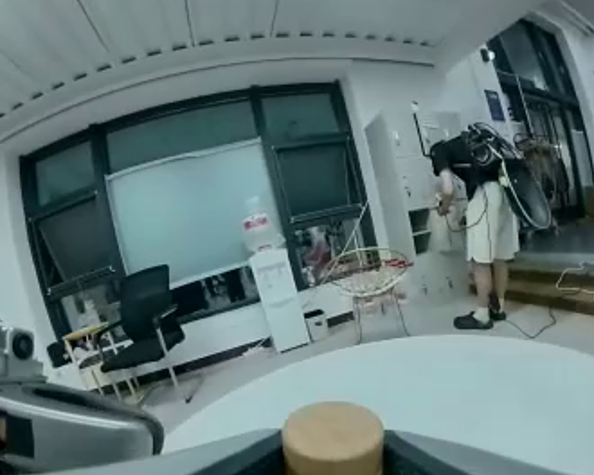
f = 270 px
### Which is nearer to the camera, would you say: the spot at pixel 283,247 or the spot at pixel 117,153?
the spot at pixel 283,247

### Quick sanity check: the spot at pixel 330,279 more than 6.7 metres out from the camera?
no

### Now find how far the spot at pixel 283,247 is from the spot at pixel 328,272.
0.69 metres

### For the log: distance between the spot at pixel 117,153 and the spot at pixel 332,227?
2.44 metres

### Find the distance between the spot at pixel 332,227 and the camera.
2.94 metres

### depth of the spot at pixel 263,177
2.91 metres

### Depth of the spot at pixel 364,116 from the viewer?
2.72 metres

